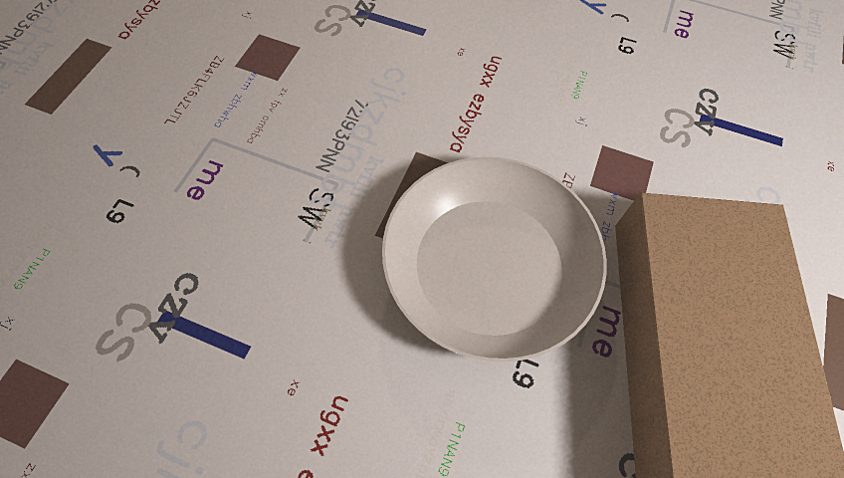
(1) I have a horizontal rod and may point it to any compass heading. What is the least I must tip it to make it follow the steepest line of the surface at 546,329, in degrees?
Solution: 41
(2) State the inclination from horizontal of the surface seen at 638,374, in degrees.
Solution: 90
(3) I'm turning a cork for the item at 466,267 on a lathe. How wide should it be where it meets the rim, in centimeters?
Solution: 14.0
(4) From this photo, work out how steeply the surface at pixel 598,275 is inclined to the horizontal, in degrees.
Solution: 64
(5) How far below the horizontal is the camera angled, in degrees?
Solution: 64
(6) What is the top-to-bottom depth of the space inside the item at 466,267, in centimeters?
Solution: 2.4
